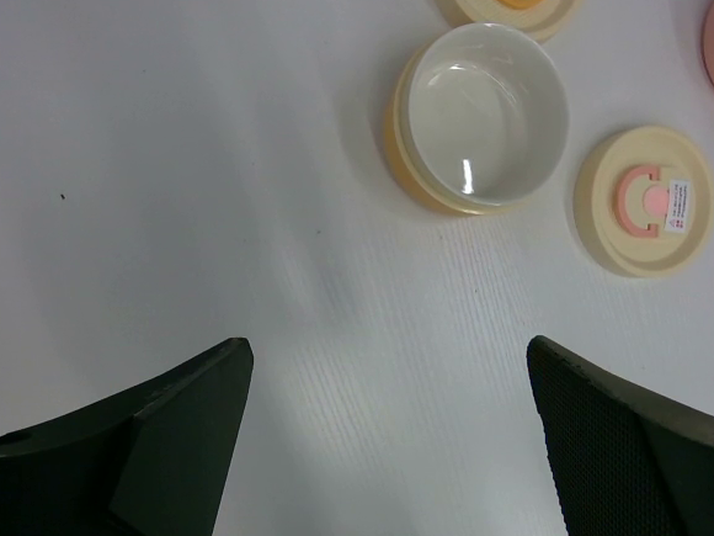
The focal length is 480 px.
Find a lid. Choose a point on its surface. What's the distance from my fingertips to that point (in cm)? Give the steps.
Where the fingertips would meet: pixel (384, 349), depth ≈ 14.9 cm
Lid: pixel (644, 189), depth ≈ 36.0 cm
Ahead = object depth - fingertip depth = 36.0 - 14.9 = 21.1 cm
Right of the fingertips ≈ 19.7 cm
Down from the fingertips ≈ -9.3 cm
Total distance = sqrt(ahead^2 + right^2 + down^2) = sqrt(21.1^2 + 19.7^2 + (-9.3)^2) = 30.3 cm
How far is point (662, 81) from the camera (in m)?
0.378
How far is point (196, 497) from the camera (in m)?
0.110
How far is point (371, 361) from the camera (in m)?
0.328
